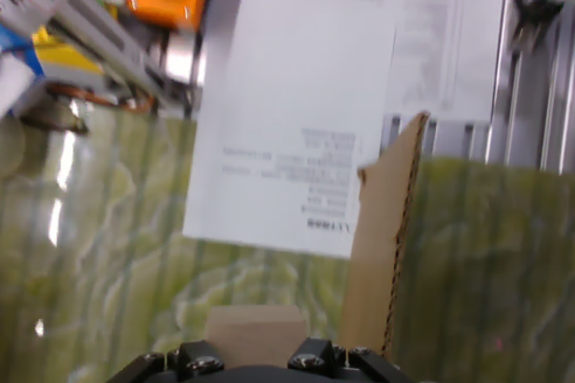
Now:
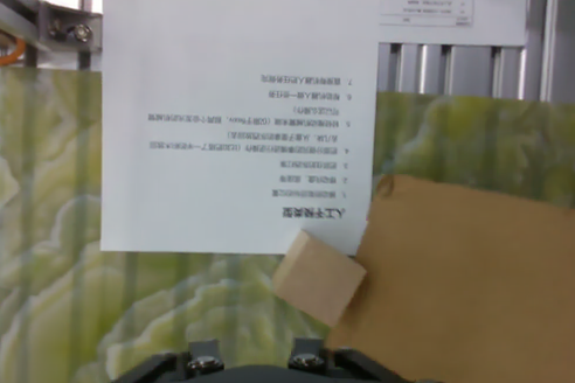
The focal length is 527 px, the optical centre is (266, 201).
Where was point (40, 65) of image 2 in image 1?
[159, 114]
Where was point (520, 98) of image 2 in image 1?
[486, 161]
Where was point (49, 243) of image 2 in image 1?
[149, 227]
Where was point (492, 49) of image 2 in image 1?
[466, 127]
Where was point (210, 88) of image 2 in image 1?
[267, 134]
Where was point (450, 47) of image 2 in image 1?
[435, 122]
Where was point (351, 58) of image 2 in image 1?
[364, 123]
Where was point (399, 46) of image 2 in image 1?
[398, 120]
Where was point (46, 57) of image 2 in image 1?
[163, 107]
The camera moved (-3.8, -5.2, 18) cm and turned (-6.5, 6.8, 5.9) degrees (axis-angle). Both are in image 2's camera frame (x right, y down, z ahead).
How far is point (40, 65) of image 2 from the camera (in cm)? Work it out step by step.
In image 1: (159, 114)
Lens distortion: small
Without the rotation = (159, 114) rotated by (6.5, -6.8, -5.9) degrees = (76, 63)
Disparity in x = 76 − 40 = 36 px
Pixels from centre = 76 − 266 = -190 px
Depth = (focal length × move right − pixels from centre × move ahead) ÷ disparity = (527 × (-3.8) − (-190) × 18) ÷ 36 = (-2002.6 − (-3420)) ÷ 36 = 1417.4 ÷ 36 = 39.4 cm
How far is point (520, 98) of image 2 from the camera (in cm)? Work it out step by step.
In image 1: (486, 161)
Lens distortion: small
Without the rotation = (486, 161) rotated by (6.5, -6.8, -5.9) degrees = (411, 84)
Disparity in x = 411 − 520 = -109 px
Pixels from centre = 411 − 266 = 145 px
Depth = (focal length × move right − pixels from centre × move ahead) ÷ disparity = (527 × (-3.8) − 145 × 18) ÷ (-109) = (-2002.6 − 2610) ÷ (-109) = -4612.6 ÷ (-109) = 42.3 cm
